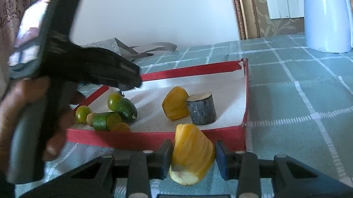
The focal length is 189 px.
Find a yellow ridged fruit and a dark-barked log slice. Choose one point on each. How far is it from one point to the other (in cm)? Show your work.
Yellow ridged fruit: at (174, 106), depth: about 25.5 cm
Dark-barked log slice: at (202, 108), depth: about 23.4 cm
Gap in the image plane: about 3.6 cm
Depth gap = 25.5 - 23.4 = 2.1 cm
Total distance = sqrt(gap in the image plane^2 + depth gap^2) = sqrt(3.6^2 + 2.1^2) = 4.2 cm
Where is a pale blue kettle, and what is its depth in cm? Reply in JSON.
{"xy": [328, 9], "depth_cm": 34.4}
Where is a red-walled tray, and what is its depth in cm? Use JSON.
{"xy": [153, 138], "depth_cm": 19.8}
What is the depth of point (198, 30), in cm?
80.7
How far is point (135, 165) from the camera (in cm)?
7.8
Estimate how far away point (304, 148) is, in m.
0.167
